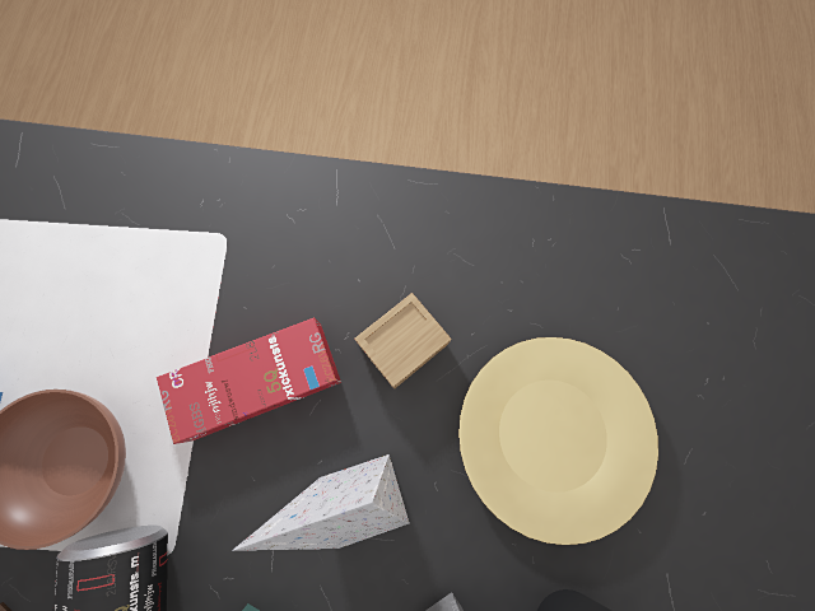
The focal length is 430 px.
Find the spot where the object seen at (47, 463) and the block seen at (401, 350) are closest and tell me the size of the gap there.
19.2 centimetres
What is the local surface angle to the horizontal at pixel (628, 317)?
0°
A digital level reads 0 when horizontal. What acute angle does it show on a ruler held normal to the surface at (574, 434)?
90°
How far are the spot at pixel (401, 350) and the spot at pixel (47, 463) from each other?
30.4 centimetres
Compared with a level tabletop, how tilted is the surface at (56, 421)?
32°
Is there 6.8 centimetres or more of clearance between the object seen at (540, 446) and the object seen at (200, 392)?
yep
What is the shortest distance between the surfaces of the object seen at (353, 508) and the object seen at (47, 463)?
14.4 centimetres
